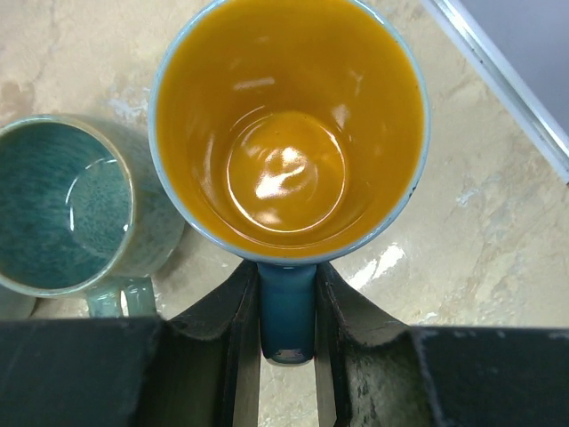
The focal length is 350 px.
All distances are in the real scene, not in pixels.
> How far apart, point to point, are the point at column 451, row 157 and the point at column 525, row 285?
around 4.4 inches
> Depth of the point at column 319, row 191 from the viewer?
around 5.7 inches
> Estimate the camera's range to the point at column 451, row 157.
around 10.2 inches
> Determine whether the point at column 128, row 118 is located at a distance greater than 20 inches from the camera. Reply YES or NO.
NO
